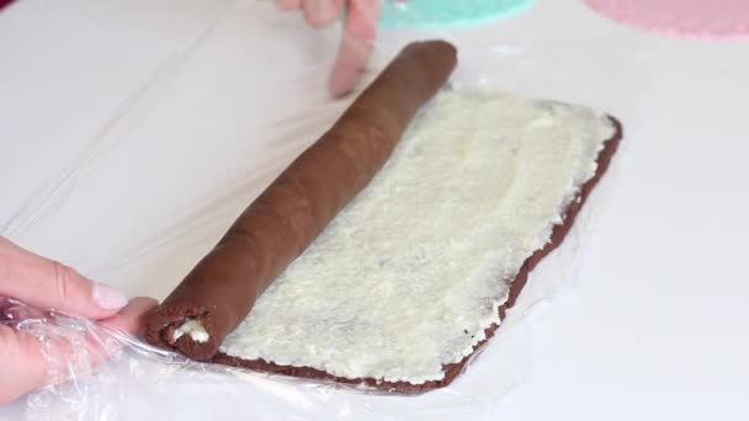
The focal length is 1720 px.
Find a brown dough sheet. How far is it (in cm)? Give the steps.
Location: (490, 331)
Edge pixels: (228, 364), (620, 139)
Size in pixels = √((620 - 228)² + (364 - 139)²) = 452 px
Actual size ≈ 24.1 cm
Depth = focal length × actual size / size in pixels = 1720 × 24.1 / 452 = 91.7 cm
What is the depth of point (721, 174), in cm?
101.1
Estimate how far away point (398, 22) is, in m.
1.188
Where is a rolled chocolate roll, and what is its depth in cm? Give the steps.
Location: (298, 206)
Edge pixels: (165, 346), (449, 43)
Size in pixels = √((449 - 165)² + (346 - 43)²) = 415 px
Actual size ≈ 22.5 cm
Depth = focal length × actual size / size in pixels = 1720 × 22.5 / 415 = 93.3 cm
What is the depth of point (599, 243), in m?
0.955
